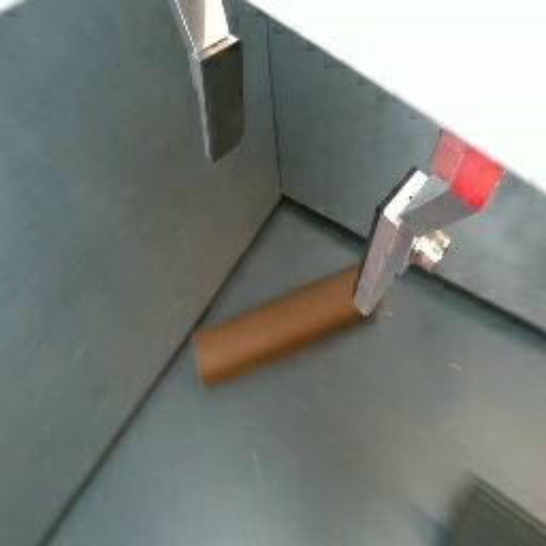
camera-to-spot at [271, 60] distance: 13.5 in.
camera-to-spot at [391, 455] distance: 8.9 in.
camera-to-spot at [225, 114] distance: 6.3 in.
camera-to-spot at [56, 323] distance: 8.8 in.
